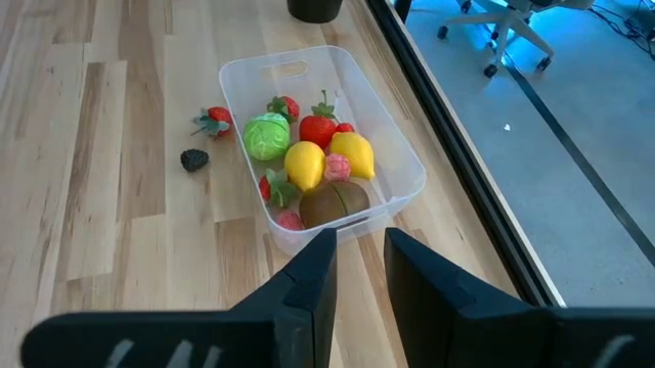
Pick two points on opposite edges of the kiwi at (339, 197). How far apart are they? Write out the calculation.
Physical span: about 6.3 cm
Edge pixels: (299, 211), (363, 189)
Span in pixels = sqrt((363 - 299)^2 + (211 - 189)^2) = 68 px
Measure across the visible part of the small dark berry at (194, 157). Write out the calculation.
Physical span: about 2.7 cm
Edge pixels: (182, 165), (206, 152)
Span in pixels = sqrt((206 - 182)^2 + (165 - 152)^2) = 27 px
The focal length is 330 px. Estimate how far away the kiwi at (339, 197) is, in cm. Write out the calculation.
Distance from the camera = focal length * physical span / span in pixels = 330 * 6.3 / 68 = 30.6 cm
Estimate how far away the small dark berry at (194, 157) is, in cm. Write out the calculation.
Distance from the camera = focal length * physical span / span in pixels = 330 * 2.7 / 27 = 33.0 cm
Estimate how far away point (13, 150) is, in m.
0.333
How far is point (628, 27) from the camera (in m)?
2.253
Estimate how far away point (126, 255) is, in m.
0.295
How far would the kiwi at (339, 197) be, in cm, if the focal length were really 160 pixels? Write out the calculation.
Distance from the camera = focal length * physical span / span in pixels = 160 * 6.3 / 68 = 14.8 cm
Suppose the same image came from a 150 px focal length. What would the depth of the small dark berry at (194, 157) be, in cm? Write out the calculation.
Distance from the camera = focal length * physical span / span in pixels = 150 * 2.7 / 27 = 15.0 cm
